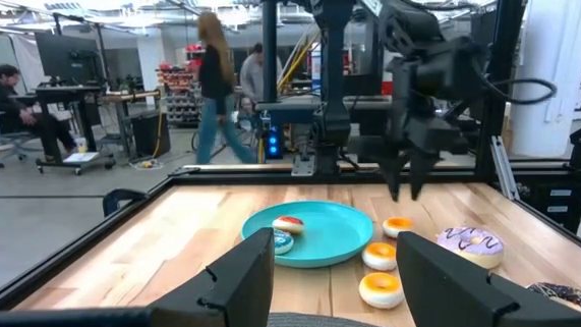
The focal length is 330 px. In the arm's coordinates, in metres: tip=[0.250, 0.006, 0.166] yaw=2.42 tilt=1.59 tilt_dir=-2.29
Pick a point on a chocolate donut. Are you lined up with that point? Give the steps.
Chocolate donut: pixel (568, 295)
Where the gripper would land if lowered vertically: below the picture
Gap right in the picture ≈ 0.229 m
Gap up in the picture ≈ 0.160 m
Picture right, in the arm's axes = (cos(yaw), sin(yaw)) = (cos(2.42), sin(2.42)) = (-0.751, 0.661)
Picture up, in the arm's axes = (-sin(yaw), cos(yaw)) = (-0.661, -0.751)
Move = gap right × picture right + gap up × picture up = 0.229 × (-0.751, 0.661) + 0.160 × (-0.661, -0.751) = (-0.278, 0.031) m
New position = tip + move = (0.250, 0.006) + (-0.278, 0.031) = (-0.028, 0.037) m
Distance to move = √((-0.278)² + 0.031²) = 0.280 m
Lined up (within 0.02 m)? 0.280 ≥ 0.02, so no
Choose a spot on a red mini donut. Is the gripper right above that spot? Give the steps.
Red mini donut: pixel (285, 223)
Where the gripper would land if lowered vertically: below the picture
Gap right in the picture ≈ -0.050 m
Gap up in the picture ≈ 0.336 m
Picture right, in the arm's axes = (cos(yaw), sin(yaw)) = (cos(2.42), sin(2.42)) = (-0.751, 0.661)
Picture up, in the arm's axes = (-sin(yaw), cos(yaw)) = (-0.661, -0.751)
Move = gap right × picture right + gap up × picture up = -0.050 × (-0.751, 0.661) + 0.336 × (-0.661, -0.751) = (-0.185, -0.285) m
New position = tip + move = (0.250, 0.006) + (-0.185, -0.285) = (0.065, -0.279) m
Distance to move = √((-0.185)² + (-0.285)²) = 0.340 m
Lined up (within 0.02 m)? 0.340 ≥ 0.02, so no
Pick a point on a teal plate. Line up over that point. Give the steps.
Teal plate: pixel (338, 233)
Where the gripper would land if lowered vertically: below the picture
Gap right in the picture ≈ 0.027 m
Gap up in the picture ≈ 0.342 m
Picture right, in the arm's axes = (cos(yaw), sin(yaw)) = (cos(2.42), sin(2.42)) = (-0.751, 0.661)
Picture up, in the arm's axes = (-sin(yaw), cos(yaw)) = (-0.661, -0.751)
Move = gap right × picture right + gap up × picture up = 0.027 × (-0.751, 0.661) + 0.342 × (-0.661, -0.751) = (-0.246, -0.239) m
New position = tip + move = (0.250, 0.006) + (-0.246, -0.239) = (0.004, -0.233) m
Distance to move = √((-0.246)² + (-0.239)²) = 0.343 m
Already lined up (within 0.02 m)? 0.343 ≥ 0.02, so no
